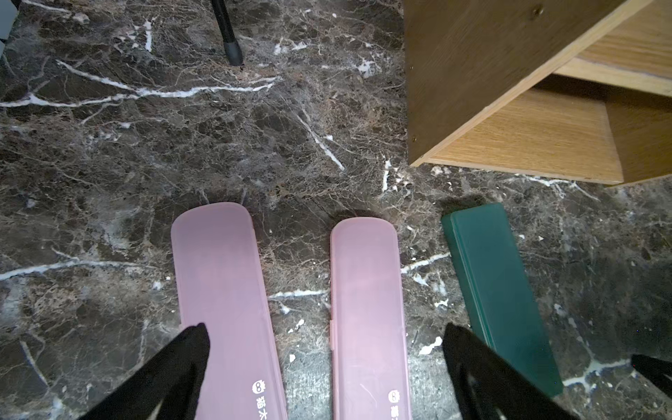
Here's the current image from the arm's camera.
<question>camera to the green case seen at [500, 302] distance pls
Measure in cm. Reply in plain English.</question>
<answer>Its depth is about 25 centimeters.</answer>
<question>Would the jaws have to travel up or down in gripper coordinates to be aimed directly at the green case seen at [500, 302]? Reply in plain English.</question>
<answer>For pointing at the green case seen at [500, 302], the required vertical shift in the gripper frame is down.</answer>
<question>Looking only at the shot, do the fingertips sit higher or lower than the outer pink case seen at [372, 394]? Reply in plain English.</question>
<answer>The fingertips are higher in the shot.</answer>
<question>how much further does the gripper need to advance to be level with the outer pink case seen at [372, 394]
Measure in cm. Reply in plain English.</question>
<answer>Around 6 centimeters to go.</answer>
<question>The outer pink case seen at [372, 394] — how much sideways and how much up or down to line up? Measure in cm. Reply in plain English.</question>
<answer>Shift it 4 centimeters to the right and 16 centimeters down.</answer>
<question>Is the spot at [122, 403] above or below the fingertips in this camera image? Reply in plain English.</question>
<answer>In the camera image, the spot at [122, 403] is below the fingertips.</answer>
